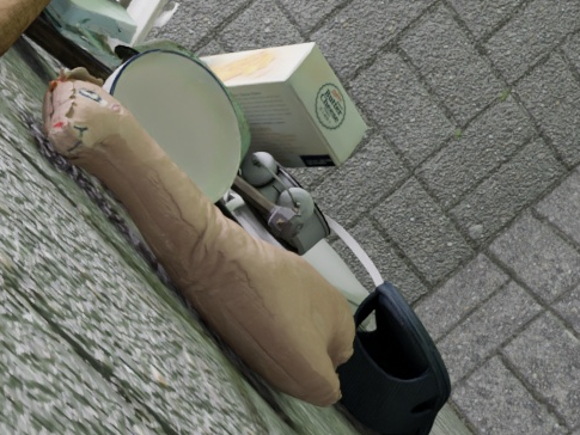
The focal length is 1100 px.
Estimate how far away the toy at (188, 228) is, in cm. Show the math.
Endpoints: (43, 96), (336, 369)
Physical size ≈ 26.0 cm
Apparent size = √((336 − 43)² + (369 − 96)²) = 400 px
Distance = focal length × physical size ÷ apparent size = 1100 × 26.0 ÷ 400 = 71.5 cm
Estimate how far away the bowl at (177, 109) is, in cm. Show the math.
Endpoints: (129, 56), (239, 173)
Physical size ≈ 13.9 cm
Apparent size = √((239 − 129)² + (173 − 56)²) = 161 px
Distance = focal length × physical size ÷ apparent size = 1100 × 13.9 ÷ 161 = 95.0 cm
